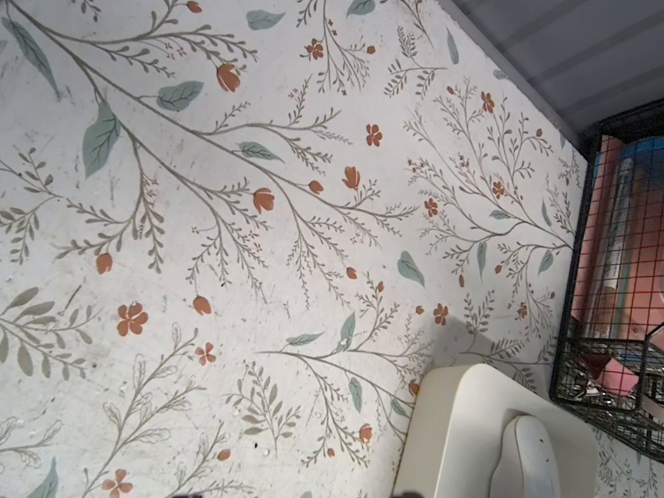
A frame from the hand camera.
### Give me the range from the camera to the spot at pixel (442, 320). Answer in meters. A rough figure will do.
0.35 m

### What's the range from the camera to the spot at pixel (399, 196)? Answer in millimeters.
342 mm

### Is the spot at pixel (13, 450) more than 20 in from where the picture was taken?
no

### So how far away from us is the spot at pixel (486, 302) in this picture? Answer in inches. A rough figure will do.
15 in

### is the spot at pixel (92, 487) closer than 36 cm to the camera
yes

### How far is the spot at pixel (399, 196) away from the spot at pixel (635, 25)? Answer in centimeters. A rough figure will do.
27 cm

